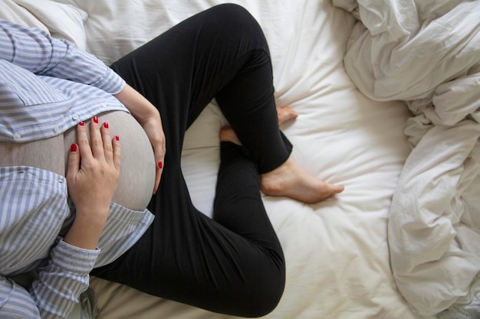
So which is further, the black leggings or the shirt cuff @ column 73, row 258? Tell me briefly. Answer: Looks like the black leggings.
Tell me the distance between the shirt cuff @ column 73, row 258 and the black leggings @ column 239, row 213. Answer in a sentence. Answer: They're about 41.3cm apart.
